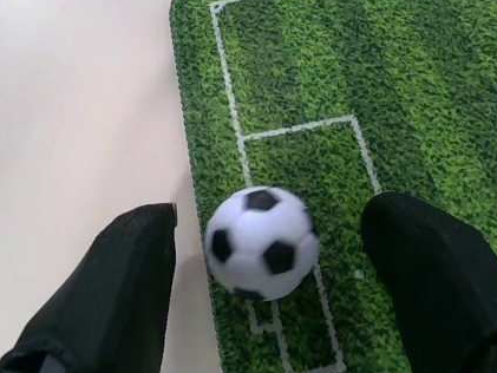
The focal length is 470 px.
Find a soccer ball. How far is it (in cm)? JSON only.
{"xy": [261, 237], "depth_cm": 8.6}
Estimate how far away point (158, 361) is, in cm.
7.8
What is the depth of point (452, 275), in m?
0.065
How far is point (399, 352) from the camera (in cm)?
9.5
